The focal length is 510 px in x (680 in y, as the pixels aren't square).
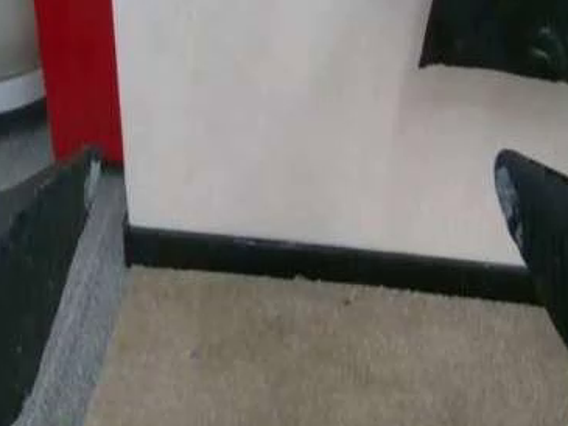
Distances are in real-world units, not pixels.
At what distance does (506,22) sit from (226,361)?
18.19 inches

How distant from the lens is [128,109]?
0.66 meters

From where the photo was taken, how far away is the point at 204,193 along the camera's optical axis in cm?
72.3

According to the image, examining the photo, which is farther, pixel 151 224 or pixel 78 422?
pixel 151 224

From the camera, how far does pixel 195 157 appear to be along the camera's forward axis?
0.69m

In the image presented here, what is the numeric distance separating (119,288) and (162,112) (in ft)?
0.72

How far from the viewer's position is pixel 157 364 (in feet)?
2.22

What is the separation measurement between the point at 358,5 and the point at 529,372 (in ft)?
1.48

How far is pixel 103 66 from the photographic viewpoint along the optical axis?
2.552 feet

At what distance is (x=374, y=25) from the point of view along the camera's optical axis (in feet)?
1.99

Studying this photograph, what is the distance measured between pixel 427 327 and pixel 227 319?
29.0 cm

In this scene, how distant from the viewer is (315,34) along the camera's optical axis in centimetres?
61.3

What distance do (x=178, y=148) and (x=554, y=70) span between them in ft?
1.52

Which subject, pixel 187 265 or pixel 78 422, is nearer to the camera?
pixel 78 422

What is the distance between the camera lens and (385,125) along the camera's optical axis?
2.199 ft

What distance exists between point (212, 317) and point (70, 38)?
0.39m

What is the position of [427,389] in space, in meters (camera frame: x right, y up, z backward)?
(0.189, -0.174, -0.696)

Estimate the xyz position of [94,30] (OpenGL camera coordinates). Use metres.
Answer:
(-0.295, 0.212, -0.751)

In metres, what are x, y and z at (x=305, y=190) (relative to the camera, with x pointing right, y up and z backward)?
(0.030, 0.025, -0.719)

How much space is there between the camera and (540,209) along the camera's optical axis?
0.11 m
